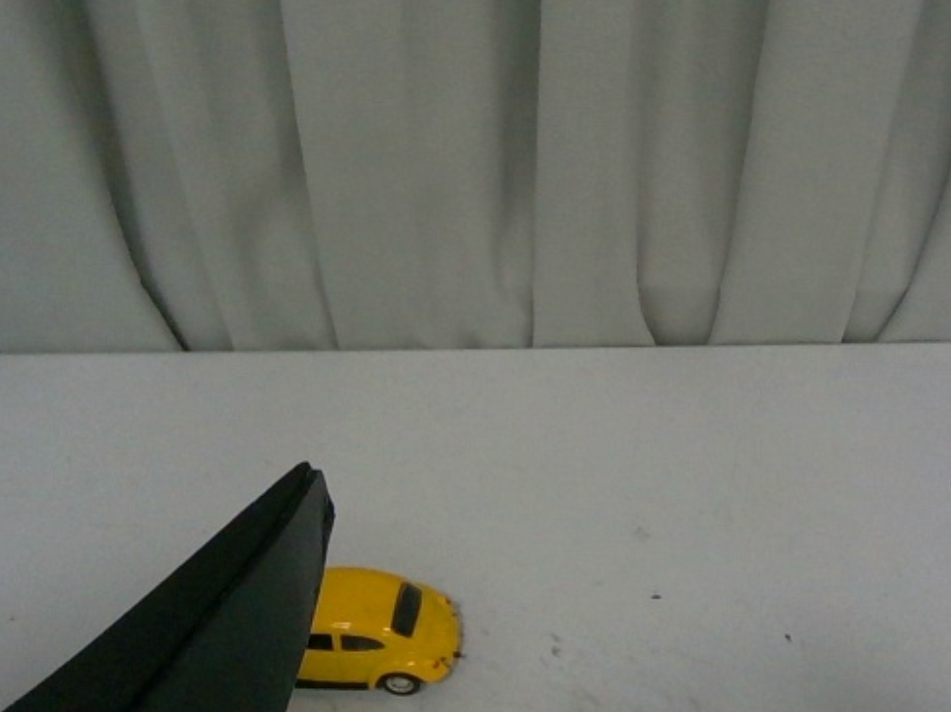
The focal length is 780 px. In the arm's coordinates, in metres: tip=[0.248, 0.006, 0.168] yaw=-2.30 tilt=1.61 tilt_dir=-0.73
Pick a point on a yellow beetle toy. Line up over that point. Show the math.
Yellow beetle toy: at (379, 632)
Spot straight below the gripper: below the picture
Offset right in the picture ~ -0.084 m
Offset up in the picture ~ 0.151 m
Picture right, in the arm's axes = (cos(yaw), sin(yaw)) = (cos(-2.30), sin(-2.30)) = (-0.666, -0.746)
Picture up, in the arm's axes = (-sin(yaw), cos(yaw)) = (0.746, -0.666)
Move = offset right * picture right + offset up * picture up = -0.084 * (-0.666, -0.746) + 0.151 * (0.746, -0.666) = (0.169, -0.038) m
Target = tip + move = (0.248, 0.006) + (0.169, -0.038) = (0.417, -0.032) m
Length of the move = sqrt(0.169**2 + (-0.038)**2) = 0.173 m
Lined up before moving (within 0.02 m)? 0.173 >= 0.02, so no
